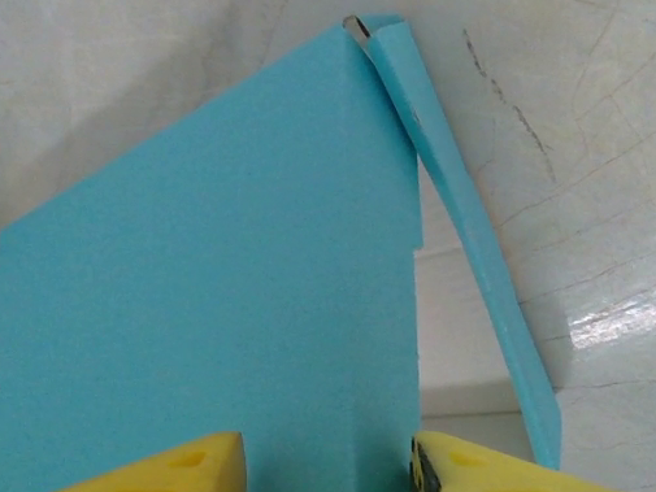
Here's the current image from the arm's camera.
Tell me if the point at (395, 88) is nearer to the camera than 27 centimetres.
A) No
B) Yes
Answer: B
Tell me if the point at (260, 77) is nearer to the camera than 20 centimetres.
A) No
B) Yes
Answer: B
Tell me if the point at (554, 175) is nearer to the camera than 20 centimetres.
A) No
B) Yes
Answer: B
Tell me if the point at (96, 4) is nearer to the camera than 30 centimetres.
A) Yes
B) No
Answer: A
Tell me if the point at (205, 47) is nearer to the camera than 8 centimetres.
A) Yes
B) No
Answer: B
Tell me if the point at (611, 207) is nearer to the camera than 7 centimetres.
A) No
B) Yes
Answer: A
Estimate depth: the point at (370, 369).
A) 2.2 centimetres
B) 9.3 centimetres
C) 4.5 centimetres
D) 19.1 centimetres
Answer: B
